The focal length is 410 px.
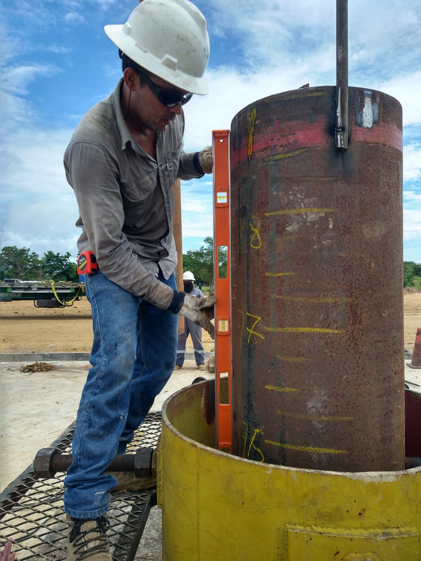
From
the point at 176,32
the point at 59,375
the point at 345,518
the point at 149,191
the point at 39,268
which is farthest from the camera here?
the point at 39,268

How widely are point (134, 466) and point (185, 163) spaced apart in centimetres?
162

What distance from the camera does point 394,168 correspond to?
151cm

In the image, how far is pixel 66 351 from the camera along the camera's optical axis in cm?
860

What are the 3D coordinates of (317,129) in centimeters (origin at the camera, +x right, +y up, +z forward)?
(38, 53, 144)

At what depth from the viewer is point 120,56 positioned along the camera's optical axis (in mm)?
1879

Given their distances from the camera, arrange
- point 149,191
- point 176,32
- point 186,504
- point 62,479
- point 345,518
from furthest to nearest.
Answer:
point 62,479 → point 149,191 → point 176,32 → point 186,504 → point 345,518

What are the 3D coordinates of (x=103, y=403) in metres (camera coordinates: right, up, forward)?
(-0.46, -0.52, 1.75)

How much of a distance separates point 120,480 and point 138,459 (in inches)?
19.4

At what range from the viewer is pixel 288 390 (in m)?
1.48

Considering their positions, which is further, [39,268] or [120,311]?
[39,268]

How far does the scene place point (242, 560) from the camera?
1292 millimetres

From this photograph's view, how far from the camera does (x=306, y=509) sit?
1204 millimetres

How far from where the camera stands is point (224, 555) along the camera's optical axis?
1.33m

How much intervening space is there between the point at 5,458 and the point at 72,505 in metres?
1.91

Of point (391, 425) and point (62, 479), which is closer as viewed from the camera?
point (391, 425)

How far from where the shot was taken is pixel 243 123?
64.9 inches

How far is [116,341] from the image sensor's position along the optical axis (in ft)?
5.88

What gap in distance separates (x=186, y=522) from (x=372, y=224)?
124 centimetres

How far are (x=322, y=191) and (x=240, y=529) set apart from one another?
3.73ft

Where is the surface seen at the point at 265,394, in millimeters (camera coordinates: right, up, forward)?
(206, -427, 1543)

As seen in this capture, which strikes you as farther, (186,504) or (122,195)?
(122,195)

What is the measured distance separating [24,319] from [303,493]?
1804cm
